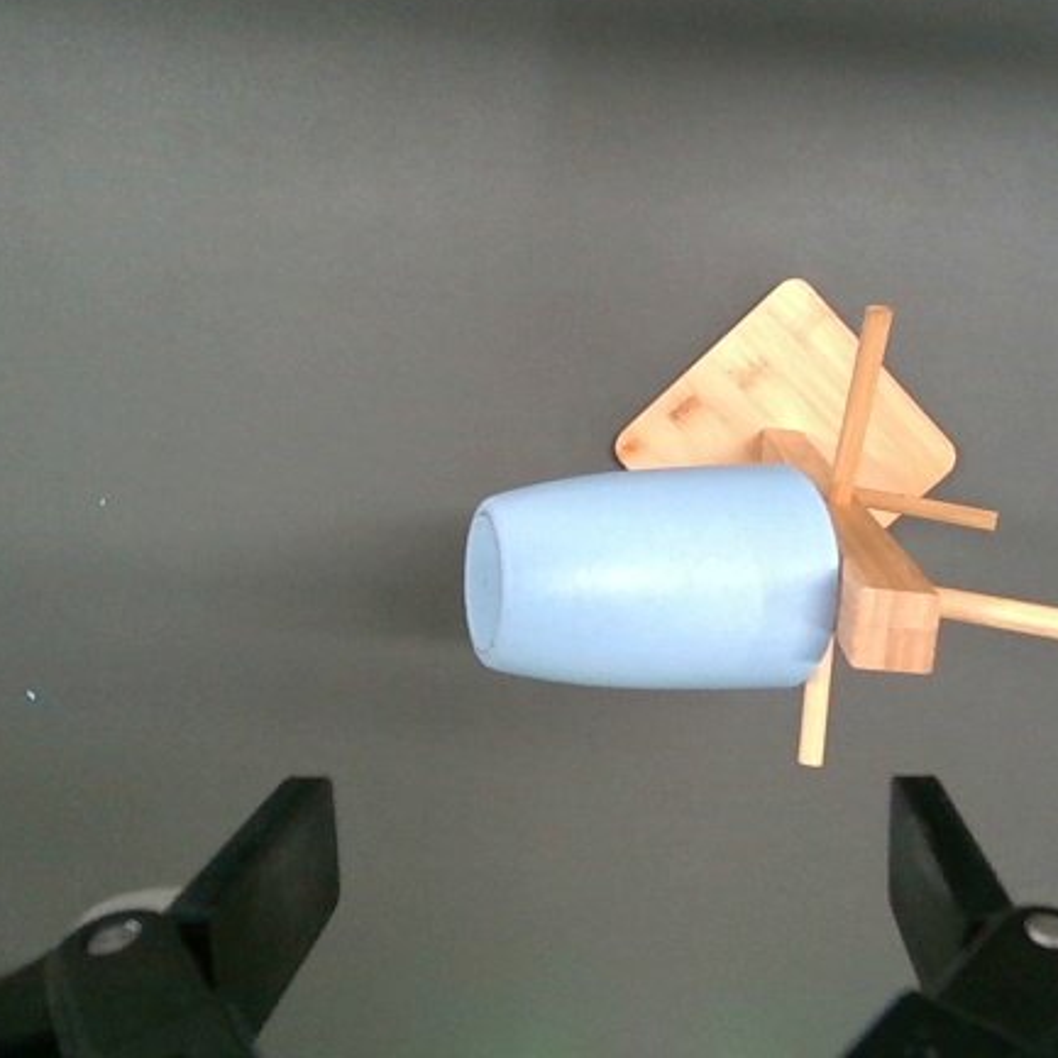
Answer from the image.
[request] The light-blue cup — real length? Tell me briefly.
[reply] 11.3 centimetres or so.
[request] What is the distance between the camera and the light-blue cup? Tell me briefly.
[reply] 27.7 centimetres from the camera.
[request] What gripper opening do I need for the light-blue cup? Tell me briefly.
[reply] Looks like 6.6 centimetres.
